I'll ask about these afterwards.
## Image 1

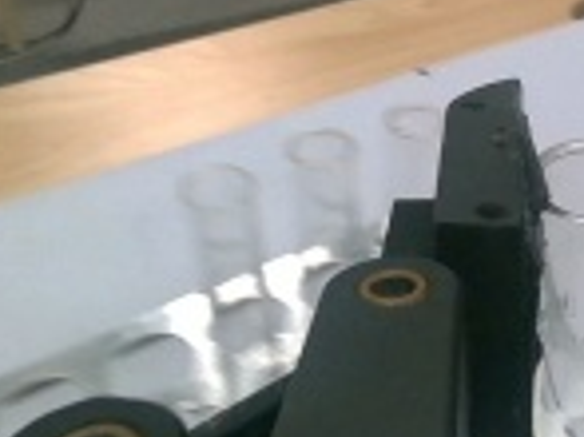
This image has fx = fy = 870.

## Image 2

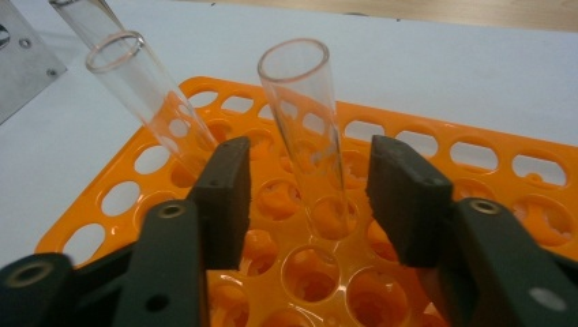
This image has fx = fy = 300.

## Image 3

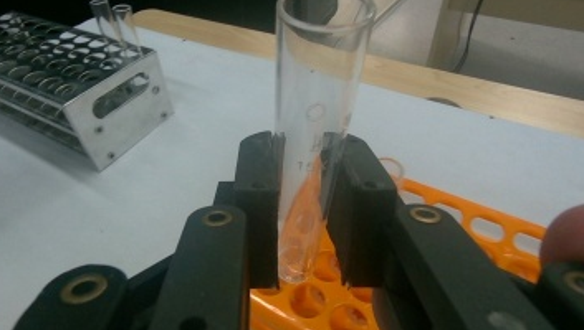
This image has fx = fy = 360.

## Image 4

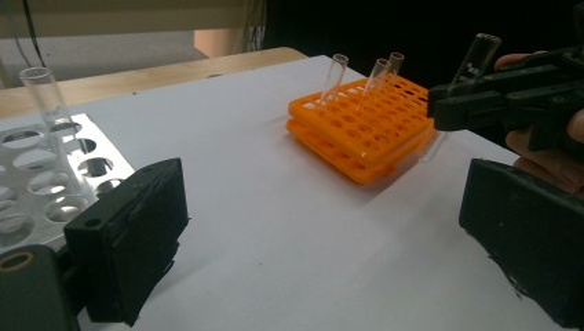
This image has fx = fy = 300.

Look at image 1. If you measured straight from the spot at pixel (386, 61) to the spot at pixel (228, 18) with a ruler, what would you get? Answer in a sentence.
A straight line from the spot at pixel (386, 61) to the spot at pixel (228, 18) would be 130.7 cm long.
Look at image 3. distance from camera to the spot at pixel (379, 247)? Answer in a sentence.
Measured from the camera, the spot at pixel (379, 247) is 8.1 cm away.
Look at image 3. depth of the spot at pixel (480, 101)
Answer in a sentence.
From the lens, the spot at pixel (480, 101) is about 40.9 cm away.
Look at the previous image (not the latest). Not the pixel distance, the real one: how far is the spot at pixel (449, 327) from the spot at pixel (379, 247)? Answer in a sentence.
The direct distance between the spot at pixel (449, 327) and the spot at pixel (379, 247) works out to 2.9 cm.
